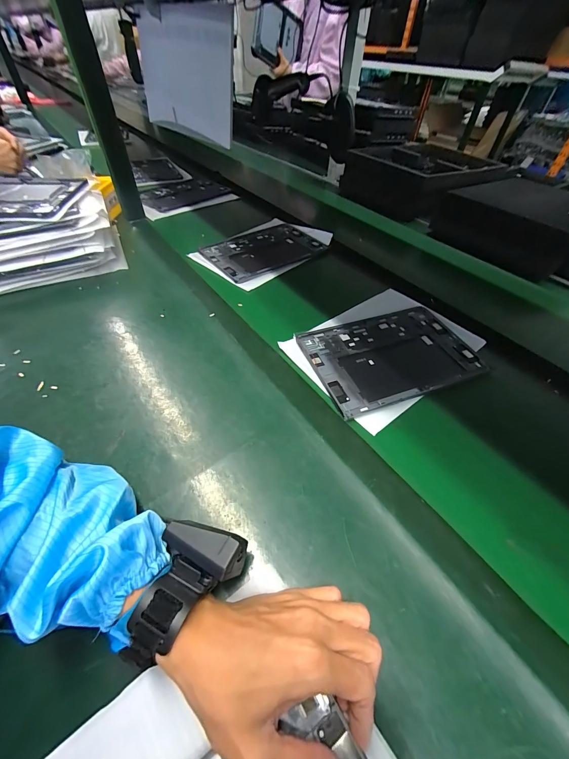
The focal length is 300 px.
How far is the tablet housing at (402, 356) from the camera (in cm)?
46.1
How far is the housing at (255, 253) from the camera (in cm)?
67.4
